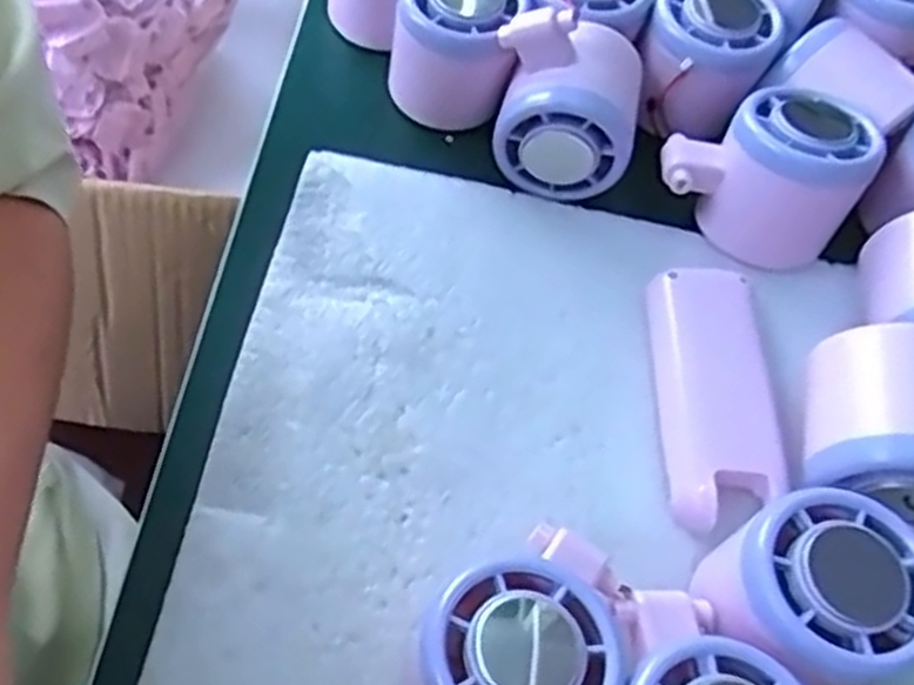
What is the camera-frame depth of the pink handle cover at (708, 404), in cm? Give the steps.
Edges: (665, 271), (706, 539)
True size across the view ≈ 10.2 cm
Size in the image = √((706 - 665)² + (539 - 271)²) = 271 px
Focal length ≈ 920 px
Depth = focal length · true size / size in the image = 920 · 10.2 / 271 = 34.6 cm
